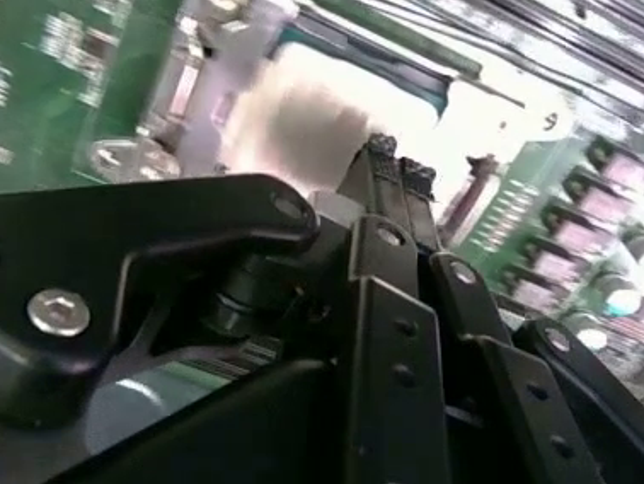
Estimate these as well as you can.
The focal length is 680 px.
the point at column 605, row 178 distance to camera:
16.8 centimetres.
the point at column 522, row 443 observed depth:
8.1 centimetres.
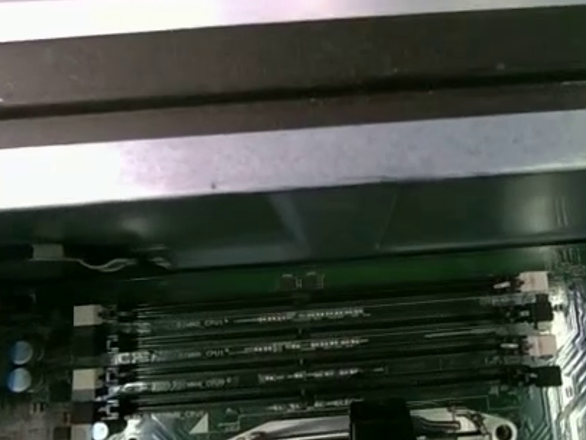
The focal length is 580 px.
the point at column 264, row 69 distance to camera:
6.0 centimetres.
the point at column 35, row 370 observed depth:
20.8 centimetres.
